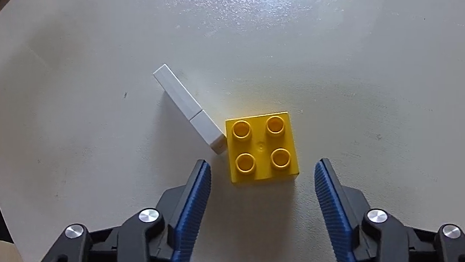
i wonder if the yellow toy brick is wider than 20 millimeters
A. No B. Yes
=> B
How far is the yellow toy brick from me, looking through this camera?
A. 118 millimeters B. 197 millimeters C. 71 millimeters D. 42 millimeters
=> A
